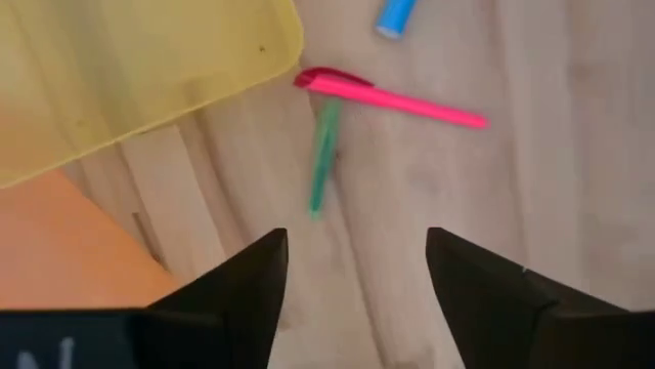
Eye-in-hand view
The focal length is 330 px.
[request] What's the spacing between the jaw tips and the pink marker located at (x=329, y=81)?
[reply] 14.0 cm
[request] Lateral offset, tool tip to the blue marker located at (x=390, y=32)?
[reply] 2.8 cm to the right
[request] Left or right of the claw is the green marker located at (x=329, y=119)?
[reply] left
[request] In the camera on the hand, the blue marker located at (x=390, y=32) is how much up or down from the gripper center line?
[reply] 7.7 cm up
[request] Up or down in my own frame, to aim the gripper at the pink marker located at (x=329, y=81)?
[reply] up
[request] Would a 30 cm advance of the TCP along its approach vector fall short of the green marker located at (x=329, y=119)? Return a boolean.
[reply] false
